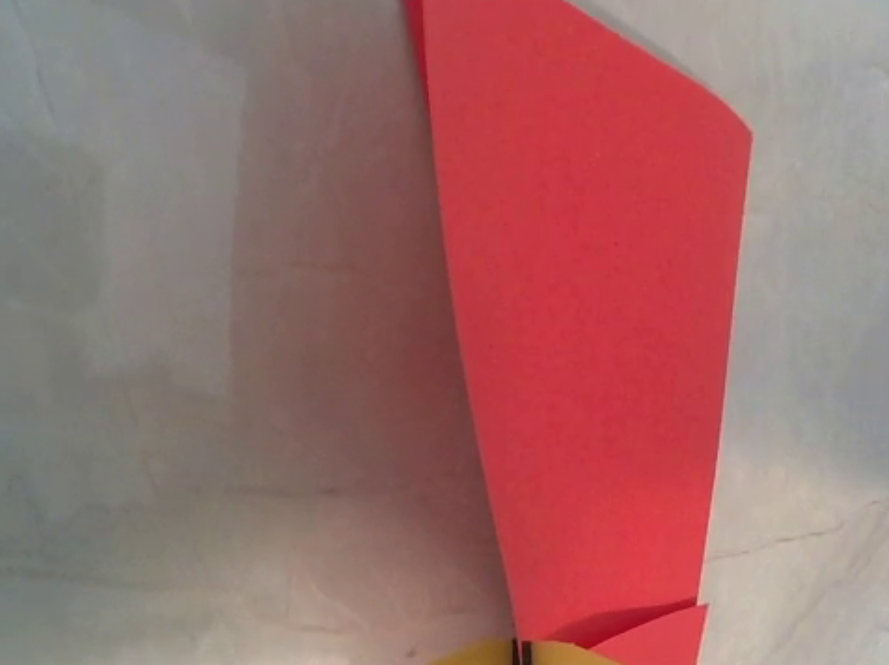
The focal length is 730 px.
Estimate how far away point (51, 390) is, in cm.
9.1
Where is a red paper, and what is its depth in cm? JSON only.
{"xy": [593, 170], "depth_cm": 13.5}
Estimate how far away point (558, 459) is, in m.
0.144
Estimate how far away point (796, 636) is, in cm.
20.6
